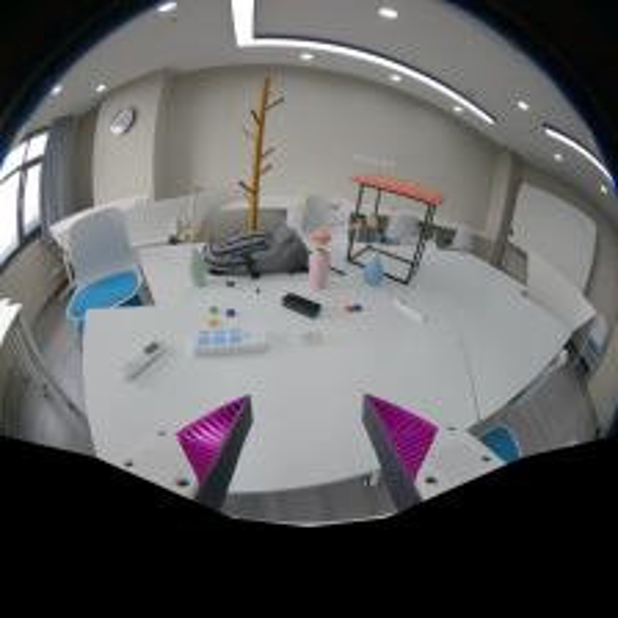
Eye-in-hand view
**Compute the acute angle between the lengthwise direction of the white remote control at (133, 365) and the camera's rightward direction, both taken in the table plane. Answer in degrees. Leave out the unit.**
64

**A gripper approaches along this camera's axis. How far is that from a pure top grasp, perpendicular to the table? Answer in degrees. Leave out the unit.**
55

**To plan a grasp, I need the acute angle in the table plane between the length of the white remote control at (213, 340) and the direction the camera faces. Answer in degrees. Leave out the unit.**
75

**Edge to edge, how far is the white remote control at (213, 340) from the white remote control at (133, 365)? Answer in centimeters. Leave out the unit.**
9.2

